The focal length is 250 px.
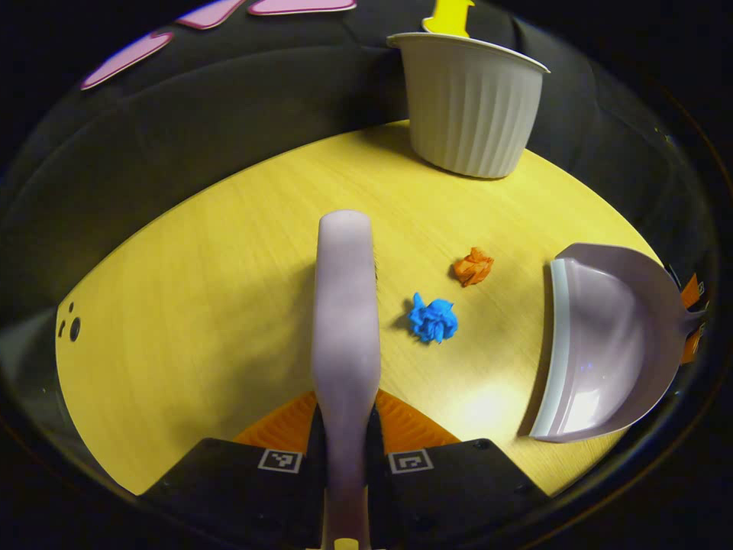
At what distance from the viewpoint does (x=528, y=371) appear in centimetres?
16.7

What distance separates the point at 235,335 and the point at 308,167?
0.299 m

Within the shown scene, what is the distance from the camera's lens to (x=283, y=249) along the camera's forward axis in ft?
0.820

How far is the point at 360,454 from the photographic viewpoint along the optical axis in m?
0.093

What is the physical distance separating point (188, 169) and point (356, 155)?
27.2 centimetres

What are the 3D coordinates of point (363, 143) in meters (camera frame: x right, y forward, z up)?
(0.000, 0.386, 0.272)

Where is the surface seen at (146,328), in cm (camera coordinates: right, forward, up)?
(-25.4, 19.3, -7.1)

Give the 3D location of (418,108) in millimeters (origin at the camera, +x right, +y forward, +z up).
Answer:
(81, 265, 268)

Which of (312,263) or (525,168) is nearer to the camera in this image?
(312,263)

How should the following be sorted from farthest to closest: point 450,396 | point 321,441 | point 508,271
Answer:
point 508,271, point 450,396, point 321,441

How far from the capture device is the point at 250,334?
0.195m

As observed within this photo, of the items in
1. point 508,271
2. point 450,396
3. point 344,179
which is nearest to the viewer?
point 450,396

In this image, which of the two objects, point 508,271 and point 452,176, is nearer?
point 508,271

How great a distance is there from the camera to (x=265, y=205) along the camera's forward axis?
29.5 cm

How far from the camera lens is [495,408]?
152mm

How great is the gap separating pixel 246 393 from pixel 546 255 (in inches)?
14.00

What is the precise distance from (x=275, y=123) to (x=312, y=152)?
0.318 feet

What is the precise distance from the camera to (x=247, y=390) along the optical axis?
165 millimetres

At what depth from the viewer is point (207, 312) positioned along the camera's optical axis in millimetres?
207

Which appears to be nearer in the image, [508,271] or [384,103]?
[508,271]

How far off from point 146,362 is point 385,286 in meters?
0.277

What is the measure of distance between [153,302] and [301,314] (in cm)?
20.1

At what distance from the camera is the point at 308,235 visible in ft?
0.853
